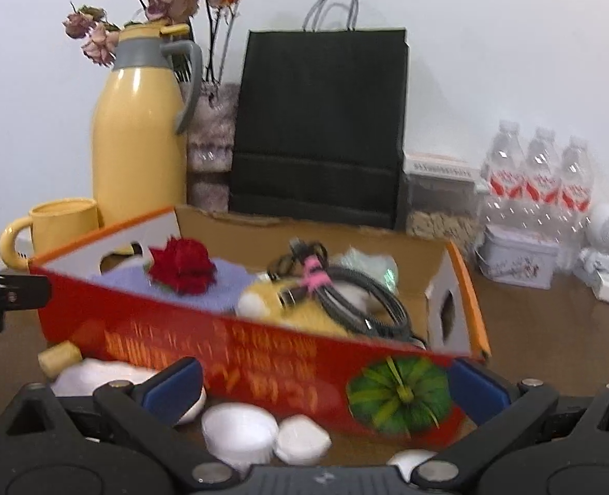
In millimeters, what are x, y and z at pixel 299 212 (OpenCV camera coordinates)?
(-7, -53, 577)

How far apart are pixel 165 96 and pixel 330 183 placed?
0.26 m

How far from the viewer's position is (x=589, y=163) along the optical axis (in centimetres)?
48.4

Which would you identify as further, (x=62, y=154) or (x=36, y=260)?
(x=62, y=154)

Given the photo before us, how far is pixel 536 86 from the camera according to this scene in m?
0.51

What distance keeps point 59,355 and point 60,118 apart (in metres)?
0.86

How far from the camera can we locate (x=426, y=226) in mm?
515

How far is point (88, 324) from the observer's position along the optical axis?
244 mm

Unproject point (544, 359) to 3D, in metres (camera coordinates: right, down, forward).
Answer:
(0.220, 0.102, 0.295)

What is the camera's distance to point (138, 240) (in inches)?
15.48

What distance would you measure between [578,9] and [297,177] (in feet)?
1.90

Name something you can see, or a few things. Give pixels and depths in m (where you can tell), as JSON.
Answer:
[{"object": "black cable", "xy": [354, 289]}, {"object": "white round lid", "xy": [238, 432], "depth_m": 0.188}, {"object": "yellow fluffy toy", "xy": [300, 310], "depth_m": 0.254}]

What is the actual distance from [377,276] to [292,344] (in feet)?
0.53

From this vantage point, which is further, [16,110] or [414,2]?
[16,110]

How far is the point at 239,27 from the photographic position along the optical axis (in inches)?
25.17

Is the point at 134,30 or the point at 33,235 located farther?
the point at 134,30

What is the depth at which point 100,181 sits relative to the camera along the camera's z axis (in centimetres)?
46.7

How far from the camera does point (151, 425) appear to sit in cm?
6.9
